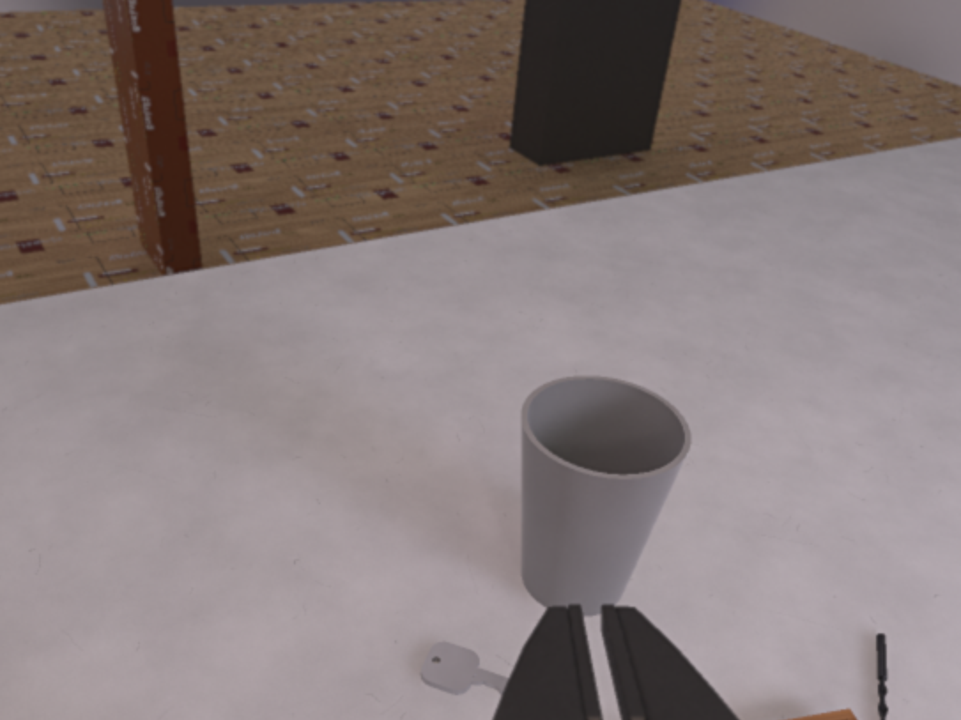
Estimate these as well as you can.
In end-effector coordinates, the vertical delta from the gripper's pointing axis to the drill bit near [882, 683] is 159 millimeters down.
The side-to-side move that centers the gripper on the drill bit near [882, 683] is 170 millimeters right.
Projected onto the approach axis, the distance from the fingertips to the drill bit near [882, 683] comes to 260 millimeters.
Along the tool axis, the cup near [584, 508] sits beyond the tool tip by 244 millimeters.
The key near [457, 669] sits 407 millimeters from the camera.
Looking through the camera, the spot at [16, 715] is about 370 millimeters away.
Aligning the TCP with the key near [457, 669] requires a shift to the left.
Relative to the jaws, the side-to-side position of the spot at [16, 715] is 221 millimeters left.
